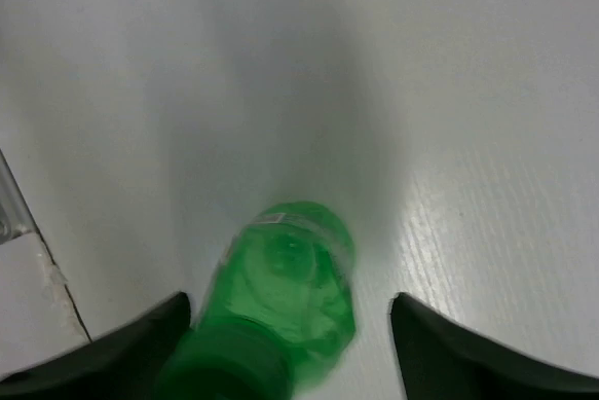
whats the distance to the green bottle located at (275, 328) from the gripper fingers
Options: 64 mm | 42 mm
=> 42 mm
